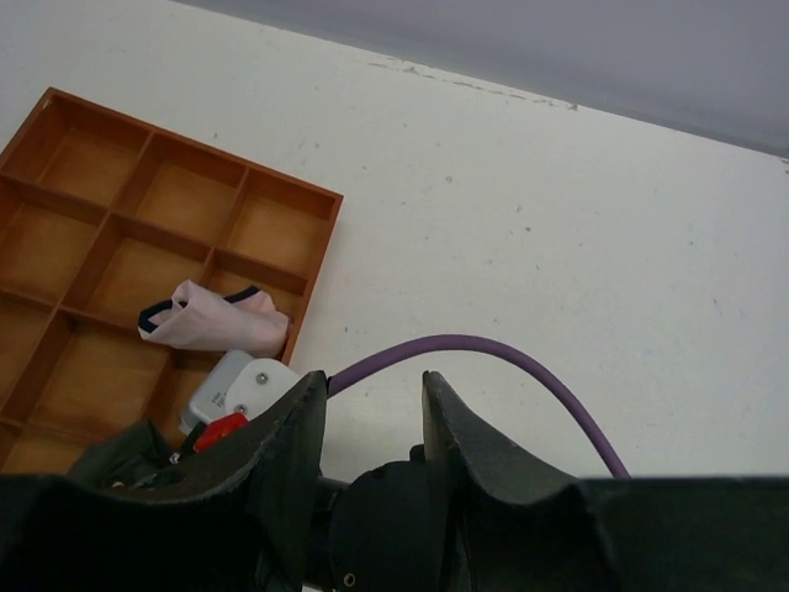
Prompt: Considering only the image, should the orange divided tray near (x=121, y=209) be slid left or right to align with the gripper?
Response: right

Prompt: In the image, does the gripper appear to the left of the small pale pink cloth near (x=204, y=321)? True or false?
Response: False

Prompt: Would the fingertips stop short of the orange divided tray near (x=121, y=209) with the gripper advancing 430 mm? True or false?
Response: False

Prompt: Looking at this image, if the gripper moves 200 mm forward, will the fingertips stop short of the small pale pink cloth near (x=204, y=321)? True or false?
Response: False

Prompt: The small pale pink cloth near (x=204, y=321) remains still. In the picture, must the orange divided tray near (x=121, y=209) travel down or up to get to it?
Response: down

